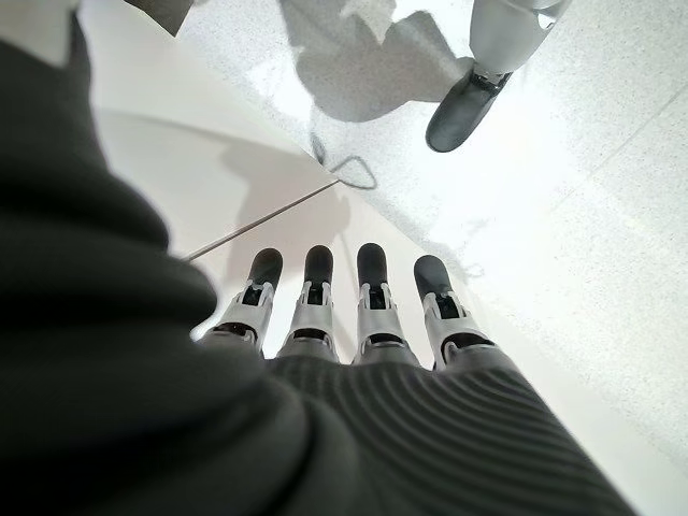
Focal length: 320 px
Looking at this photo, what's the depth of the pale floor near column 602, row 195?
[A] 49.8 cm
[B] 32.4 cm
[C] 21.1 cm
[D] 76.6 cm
[A] 49.8 cm
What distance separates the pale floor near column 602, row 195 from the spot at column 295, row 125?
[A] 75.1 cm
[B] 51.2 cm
[B] 51.2 cm
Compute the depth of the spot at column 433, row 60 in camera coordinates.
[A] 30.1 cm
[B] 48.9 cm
[B] 48.9 cm
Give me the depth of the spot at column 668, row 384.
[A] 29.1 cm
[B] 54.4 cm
[B] 54.4 cm
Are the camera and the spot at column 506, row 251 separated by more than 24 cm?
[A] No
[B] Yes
[B] Yes
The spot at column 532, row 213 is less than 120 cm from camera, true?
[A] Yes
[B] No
[A] Yes
